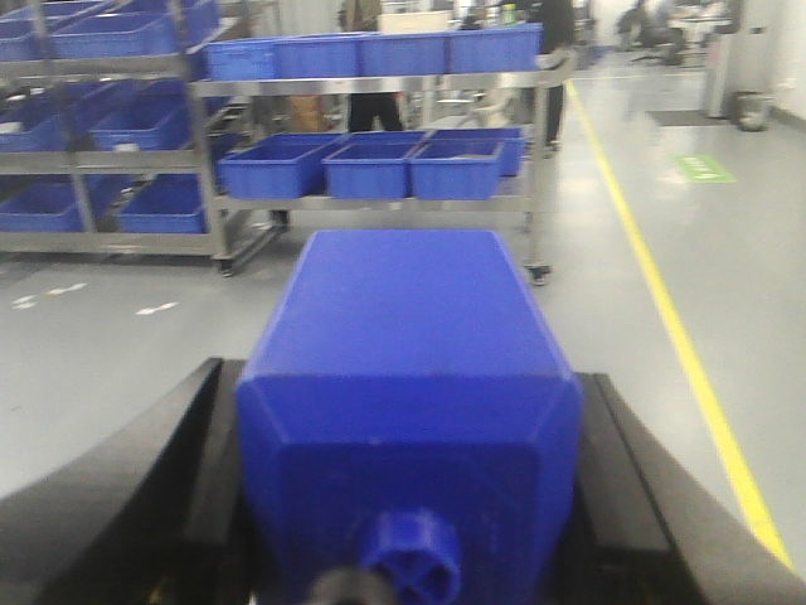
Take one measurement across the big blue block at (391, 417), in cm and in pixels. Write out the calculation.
Physical size ≈ 4.3 cm
Opposite edges: (239, 417), (579, 417)
Apparent size = 579 - 239 = 340 px
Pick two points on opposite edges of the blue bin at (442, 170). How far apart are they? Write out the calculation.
Physical size ≈ 32.7 cm
Opposite edges: (412, 170), (500, 170)
Apparent size = 500 - 412 = 88 px
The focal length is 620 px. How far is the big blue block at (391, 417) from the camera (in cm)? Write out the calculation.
Distance from the camera = focal length * physical size / apparent size = 620 * 4.3 / 340 = 7.8 cm
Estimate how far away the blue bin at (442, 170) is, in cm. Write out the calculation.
Distance from the camera = focal length * physical size / apparent size = 620 * 32.7 / 88 = 230.4 cm
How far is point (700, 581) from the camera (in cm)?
6.3
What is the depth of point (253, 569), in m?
0.088
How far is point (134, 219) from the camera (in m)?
2.746
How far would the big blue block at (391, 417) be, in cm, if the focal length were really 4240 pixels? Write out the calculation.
Distance from the camera = focal length * physical size / apparent size = 4240 * 4.3 / 340 = 53.6 cm
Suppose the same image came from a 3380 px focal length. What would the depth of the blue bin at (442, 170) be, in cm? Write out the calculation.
Distance from the camera = focal length * physical size / apparent size = 3380 * 32.7 / 88 = 1256.0 cm
